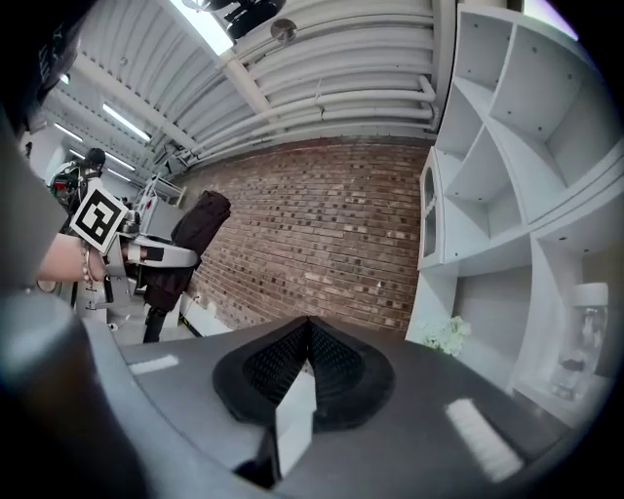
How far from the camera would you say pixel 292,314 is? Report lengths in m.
1.015
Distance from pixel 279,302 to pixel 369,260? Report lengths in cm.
73.2
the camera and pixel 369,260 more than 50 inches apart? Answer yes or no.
no
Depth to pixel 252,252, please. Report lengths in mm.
1283
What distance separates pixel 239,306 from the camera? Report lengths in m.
1.182
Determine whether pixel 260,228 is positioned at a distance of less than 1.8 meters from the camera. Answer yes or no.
yes
